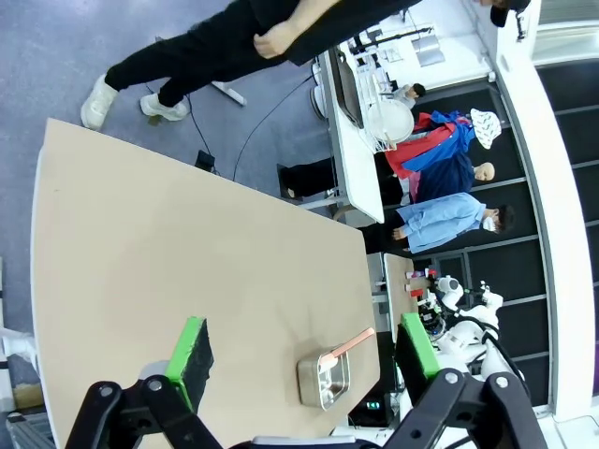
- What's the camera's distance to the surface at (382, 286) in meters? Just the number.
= 2.24
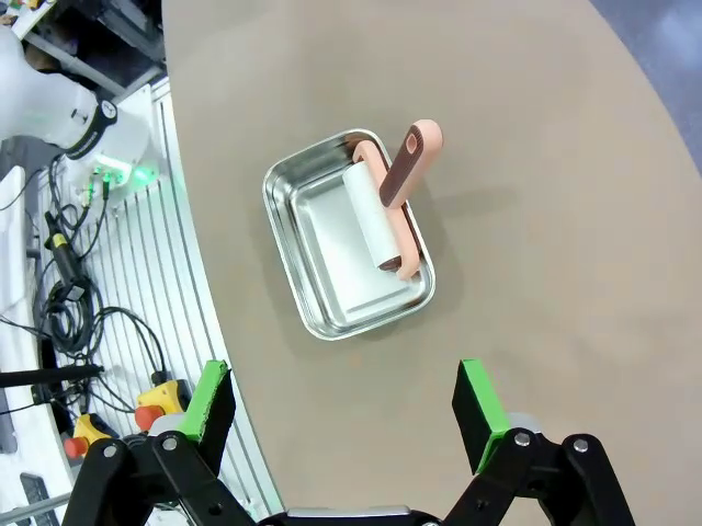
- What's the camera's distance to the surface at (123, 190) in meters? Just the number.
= 0.67
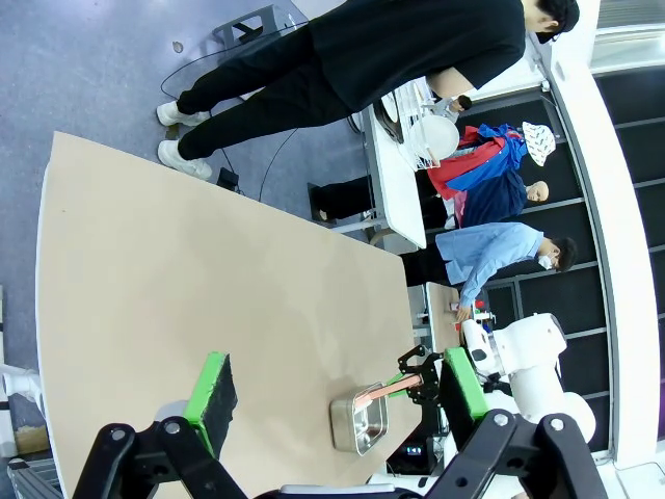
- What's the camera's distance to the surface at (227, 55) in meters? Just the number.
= 1.92
